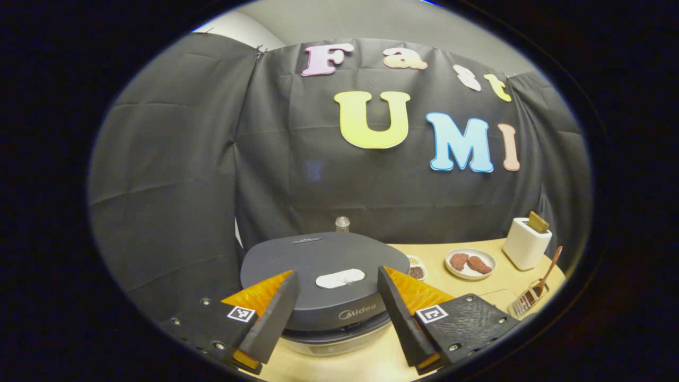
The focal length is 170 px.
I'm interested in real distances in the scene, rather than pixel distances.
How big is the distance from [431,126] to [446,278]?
0.665m

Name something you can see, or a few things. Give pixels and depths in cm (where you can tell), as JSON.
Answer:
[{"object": "pale oval button", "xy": [340, 278]}, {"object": "rice cooker", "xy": [318, 307], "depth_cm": 10.5}]

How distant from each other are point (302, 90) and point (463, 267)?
1.069 metres

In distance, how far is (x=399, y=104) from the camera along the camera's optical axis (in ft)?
1.960

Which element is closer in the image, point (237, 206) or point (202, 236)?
point (202, 236)

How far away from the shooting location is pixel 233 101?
665 millimetres

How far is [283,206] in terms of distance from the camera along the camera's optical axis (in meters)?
0.770

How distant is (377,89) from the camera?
0.619 metres

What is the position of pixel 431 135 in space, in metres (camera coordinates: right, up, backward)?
(0.390, 0.282, -0.608)

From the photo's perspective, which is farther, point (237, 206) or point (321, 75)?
point (237, 206)

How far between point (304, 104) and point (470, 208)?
0.950 meters

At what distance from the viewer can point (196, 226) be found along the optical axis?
540mm

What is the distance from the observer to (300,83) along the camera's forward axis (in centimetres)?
66.2

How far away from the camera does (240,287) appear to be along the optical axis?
70.9cm

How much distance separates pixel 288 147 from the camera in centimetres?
72.3

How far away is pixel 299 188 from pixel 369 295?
2.130ft

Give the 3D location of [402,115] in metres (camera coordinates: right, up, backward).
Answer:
(0.260, 0.363, -0.600)
